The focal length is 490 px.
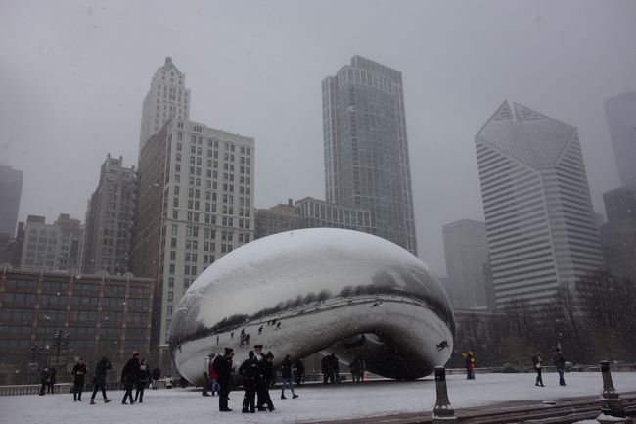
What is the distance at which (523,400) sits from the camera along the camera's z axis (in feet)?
40.8

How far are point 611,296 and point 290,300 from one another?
6199 cm

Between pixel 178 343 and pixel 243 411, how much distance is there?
9121 millimetres

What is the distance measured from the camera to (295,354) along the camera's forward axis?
18547 millimetres

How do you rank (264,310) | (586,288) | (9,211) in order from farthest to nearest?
(586,288) > (9,211) > (264,310)

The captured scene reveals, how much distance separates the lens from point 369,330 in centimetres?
1945

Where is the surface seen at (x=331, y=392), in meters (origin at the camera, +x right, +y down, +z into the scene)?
(0.45, 6.16, 16.92)

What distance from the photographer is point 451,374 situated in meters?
34.0

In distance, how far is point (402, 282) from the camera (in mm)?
19703

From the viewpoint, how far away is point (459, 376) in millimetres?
29250

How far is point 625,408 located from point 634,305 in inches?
2421

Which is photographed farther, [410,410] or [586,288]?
[586,288]

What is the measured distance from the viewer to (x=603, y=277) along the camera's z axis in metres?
68.2

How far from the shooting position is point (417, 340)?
20.8m

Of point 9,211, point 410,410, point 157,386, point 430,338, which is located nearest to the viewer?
point 410,410

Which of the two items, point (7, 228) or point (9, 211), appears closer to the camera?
point (9, 211)

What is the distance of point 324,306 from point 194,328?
4.99 meters

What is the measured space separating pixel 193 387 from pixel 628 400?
19958 mm

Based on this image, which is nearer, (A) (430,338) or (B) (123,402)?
(B) (123,402)

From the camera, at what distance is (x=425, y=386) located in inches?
740

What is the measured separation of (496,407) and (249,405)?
5.86 meters

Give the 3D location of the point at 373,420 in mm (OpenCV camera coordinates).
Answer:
(985, 3714, 8820)

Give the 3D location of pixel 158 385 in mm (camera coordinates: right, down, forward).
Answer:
(-9849, 10662, 30469)
